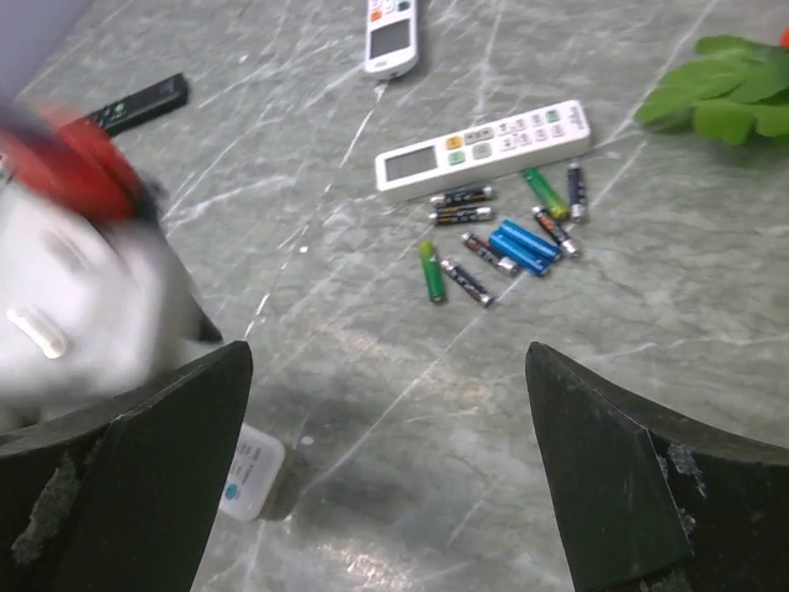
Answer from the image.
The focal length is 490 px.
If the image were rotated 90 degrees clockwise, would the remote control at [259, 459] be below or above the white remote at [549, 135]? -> above
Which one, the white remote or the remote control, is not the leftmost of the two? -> the white remote
